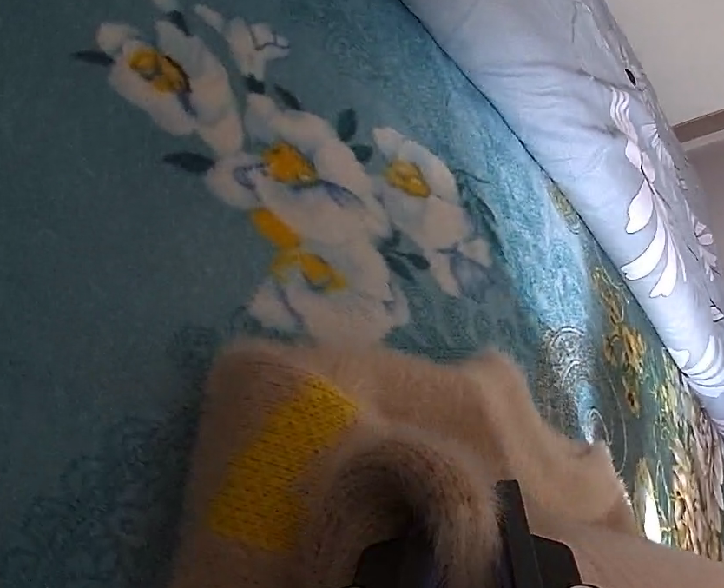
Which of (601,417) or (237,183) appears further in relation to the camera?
(601,417)

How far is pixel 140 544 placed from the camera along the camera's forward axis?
119mm

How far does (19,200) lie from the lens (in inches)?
4.91

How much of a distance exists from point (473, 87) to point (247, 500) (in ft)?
1.080

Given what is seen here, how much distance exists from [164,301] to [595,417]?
309 mm

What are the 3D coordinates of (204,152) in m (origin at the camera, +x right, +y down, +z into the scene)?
(-0.056, -0.050, 0.178)

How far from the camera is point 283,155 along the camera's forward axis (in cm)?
20.5

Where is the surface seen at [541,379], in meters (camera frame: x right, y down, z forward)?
(0.104, 0.049, 0.297)

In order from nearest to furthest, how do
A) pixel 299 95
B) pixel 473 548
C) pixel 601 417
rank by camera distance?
1. pixel 473 548
2. pixel 299 95
3. pixel 601 417

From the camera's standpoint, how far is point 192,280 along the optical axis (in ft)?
0.524

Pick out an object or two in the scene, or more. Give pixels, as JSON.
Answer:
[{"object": "fuzzy cream knit sweater", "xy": [363, 440]}]

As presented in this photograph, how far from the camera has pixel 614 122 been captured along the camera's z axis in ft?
1.378

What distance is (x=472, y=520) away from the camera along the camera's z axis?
9.4 cm

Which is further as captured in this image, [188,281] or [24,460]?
[188,281]

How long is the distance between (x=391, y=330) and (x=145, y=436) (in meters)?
0.114

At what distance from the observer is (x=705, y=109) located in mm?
1517

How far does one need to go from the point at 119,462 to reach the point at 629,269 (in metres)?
0.465

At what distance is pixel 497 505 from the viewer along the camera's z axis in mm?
101
